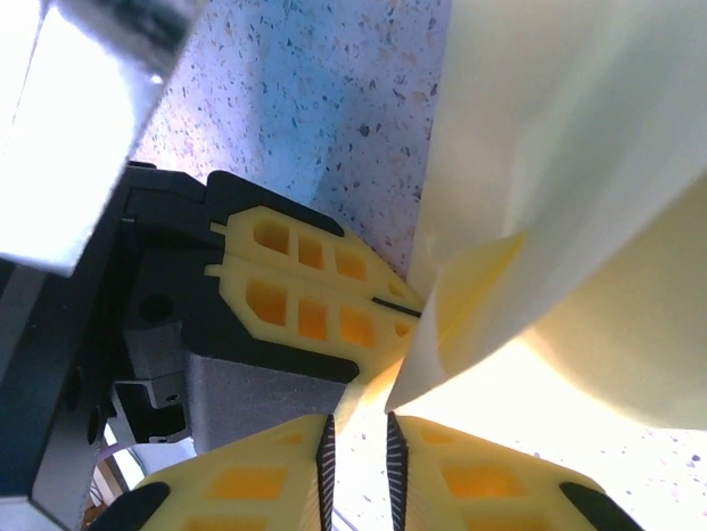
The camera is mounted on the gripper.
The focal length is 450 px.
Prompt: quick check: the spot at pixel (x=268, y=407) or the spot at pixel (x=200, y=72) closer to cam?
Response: spot at pixel (x=268, y=407)

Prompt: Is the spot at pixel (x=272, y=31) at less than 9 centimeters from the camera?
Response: No.

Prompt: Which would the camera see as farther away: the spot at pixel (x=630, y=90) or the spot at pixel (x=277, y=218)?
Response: spot at pixel (x=277, y=218)

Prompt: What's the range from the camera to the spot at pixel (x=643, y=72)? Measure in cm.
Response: 7.4

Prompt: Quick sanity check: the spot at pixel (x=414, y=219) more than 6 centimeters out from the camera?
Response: Yes.

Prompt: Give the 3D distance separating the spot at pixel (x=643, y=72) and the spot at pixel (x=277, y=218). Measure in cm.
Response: 8.2

